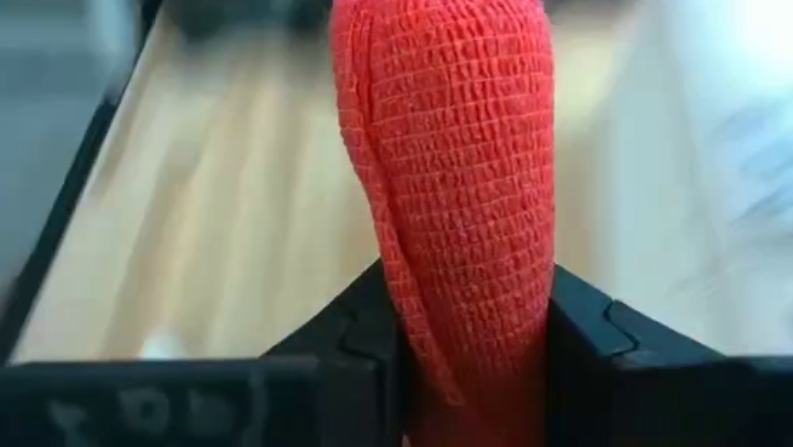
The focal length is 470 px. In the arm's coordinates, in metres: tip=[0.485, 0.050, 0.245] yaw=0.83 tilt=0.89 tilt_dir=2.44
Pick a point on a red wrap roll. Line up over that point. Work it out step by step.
Red wrap roll: pixel (451, 147)
Going straight down, the gripper lands at: (473, 267)
Error right in the picture ≈ -0.004 m
Error up in the picture ≈ 0.000 m
Picture right, in the arm's axes = (cos(yaw), sin(yaw)) = (cos(0.83), sin(0.83)) = (0.675, 0.738)
Picture up, in the arm's axes = (-sin(yaw), cos(yaw)) = (-0.738, 0.675)
Move = error right × picture right + error up × picture up = -0.004 × (0.675, 0.738) + 0.000 × (-0.738, 0.675) = (-0.003, -0.003) m
Target = tip + move = (0.485, 0.050) + (-0.003, -0.003) = (0.482, 0.047) m
Distance to move = √((-0.003)² + (-0.003)²) = 0.004 m
Lined up before the move (within 0.02 m)? 0.004 < 0.02, so yes
